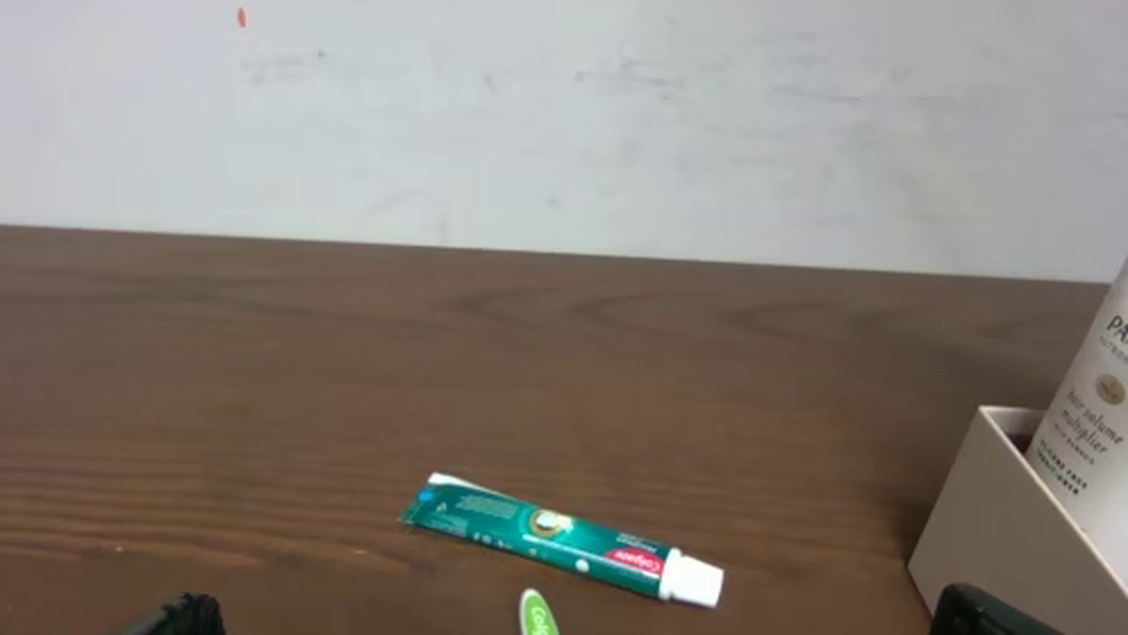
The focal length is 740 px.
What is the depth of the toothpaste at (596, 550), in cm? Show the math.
Physical size ~ 14.0 cm
Opposite edges: (419, 497), (720, 587)
Size in pixels = sqrt((720 - 419)**2 + (587 - 497)**2) = 314 px
Distance from the camera = focal length * physical size / size in pixels = 740 * 14.0 / 314 = 33.0 cm
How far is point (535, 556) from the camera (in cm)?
31.9
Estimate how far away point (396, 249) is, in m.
0.599
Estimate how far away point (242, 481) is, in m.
0.356
